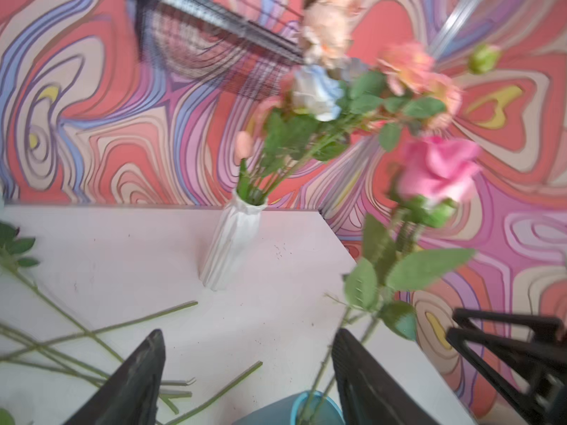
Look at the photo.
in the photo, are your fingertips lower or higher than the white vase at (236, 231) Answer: lower
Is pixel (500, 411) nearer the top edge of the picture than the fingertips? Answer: no
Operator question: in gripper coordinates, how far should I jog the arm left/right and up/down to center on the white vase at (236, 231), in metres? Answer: 0.02 m to the left, 0.14 m down
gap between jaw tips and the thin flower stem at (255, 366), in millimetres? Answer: 430 mm
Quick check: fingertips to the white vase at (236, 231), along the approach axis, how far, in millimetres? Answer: 312 mm
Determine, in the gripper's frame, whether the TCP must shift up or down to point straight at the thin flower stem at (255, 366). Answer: down
